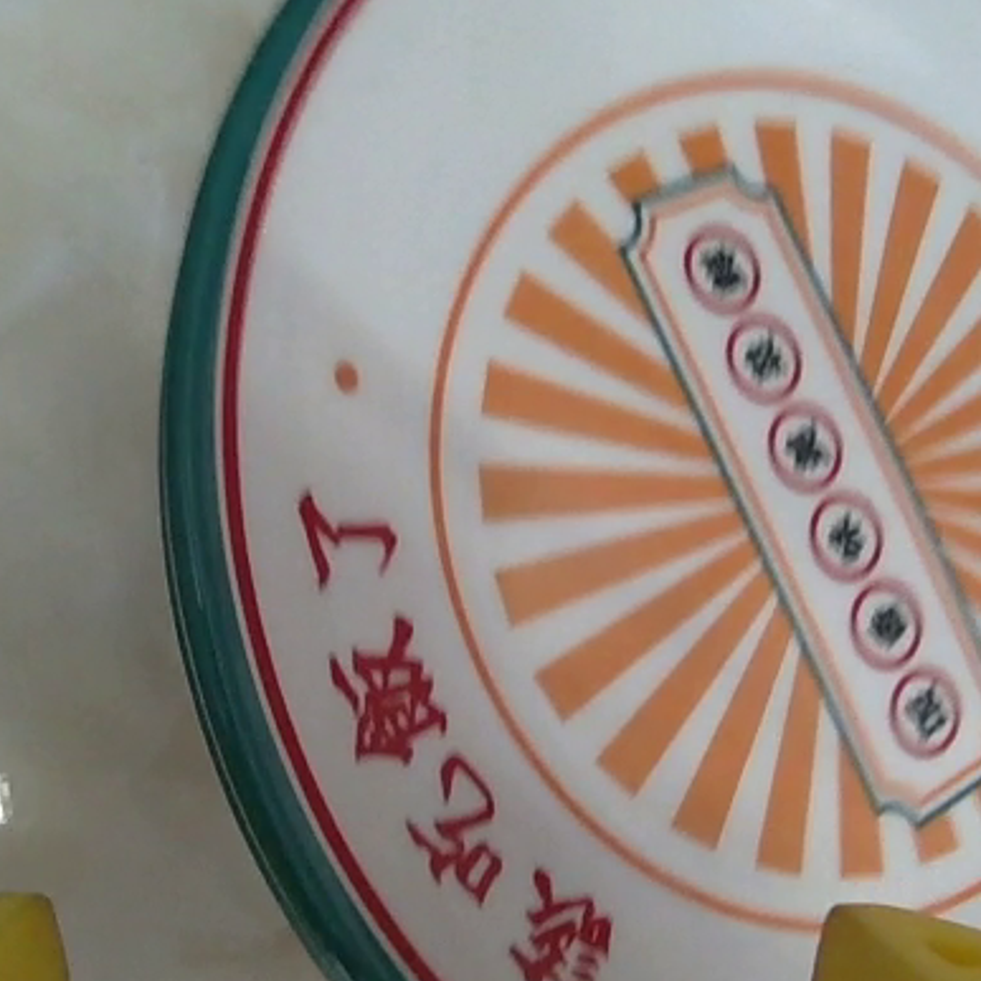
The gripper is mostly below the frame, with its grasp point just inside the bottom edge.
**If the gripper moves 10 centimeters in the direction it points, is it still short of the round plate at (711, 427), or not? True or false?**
false

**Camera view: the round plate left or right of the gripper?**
right

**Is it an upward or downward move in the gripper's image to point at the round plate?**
up

